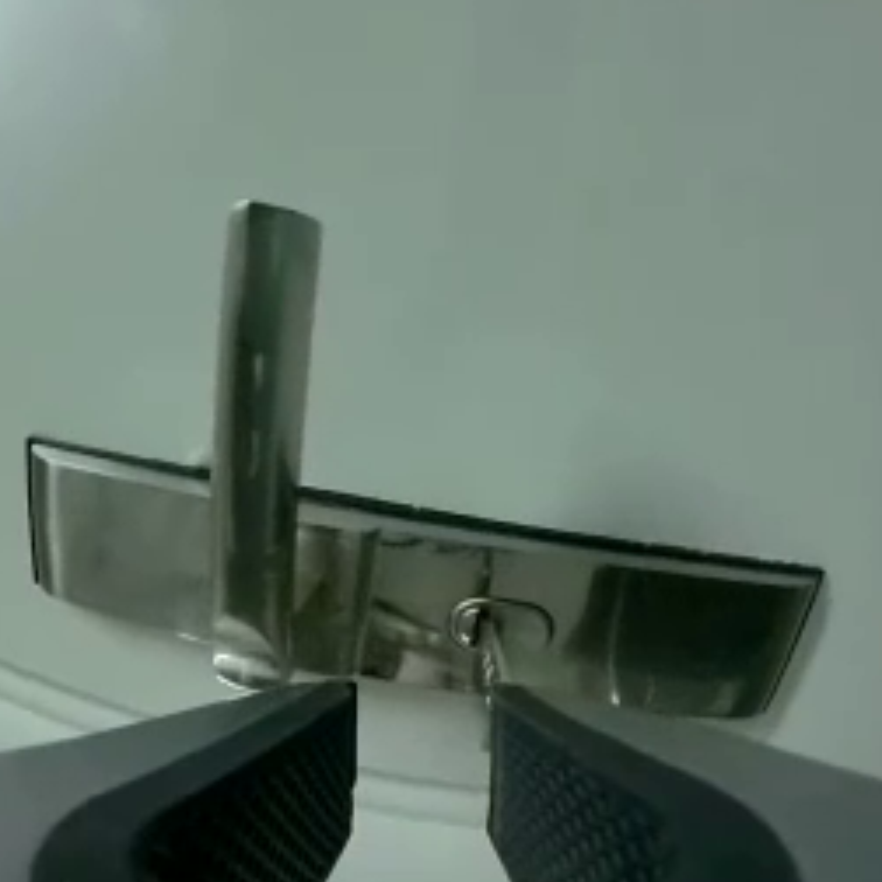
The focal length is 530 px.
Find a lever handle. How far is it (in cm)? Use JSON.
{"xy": [267, 355], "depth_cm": 12.5}
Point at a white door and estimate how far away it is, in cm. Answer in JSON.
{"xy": [530, 19], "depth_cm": 15.1}
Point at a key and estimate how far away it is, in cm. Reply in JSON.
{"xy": [488, 624], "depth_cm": 19.0}
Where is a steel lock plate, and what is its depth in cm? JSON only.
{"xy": [687, 624], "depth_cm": 18.9}
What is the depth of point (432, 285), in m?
0.173
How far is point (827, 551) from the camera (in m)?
0.186
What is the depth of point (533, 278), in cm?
17.1
